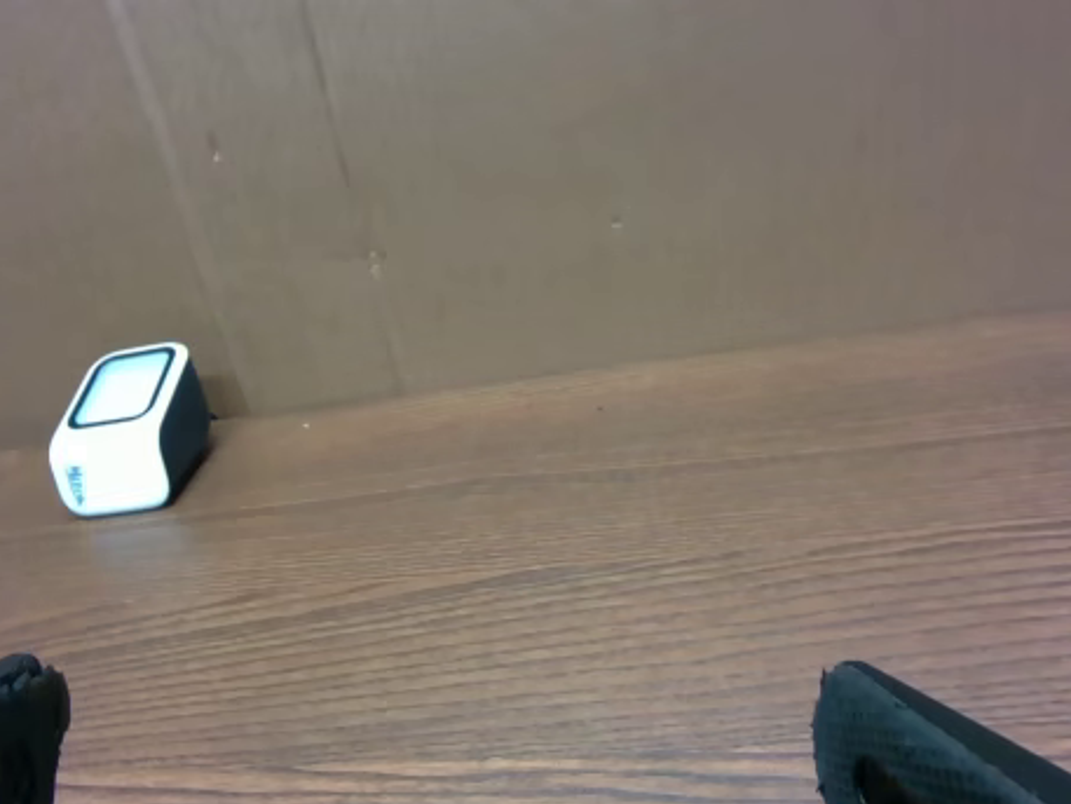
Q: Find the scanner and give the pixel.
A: column 130, row 434
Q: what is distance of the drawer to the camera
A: I can't see the drawer here.
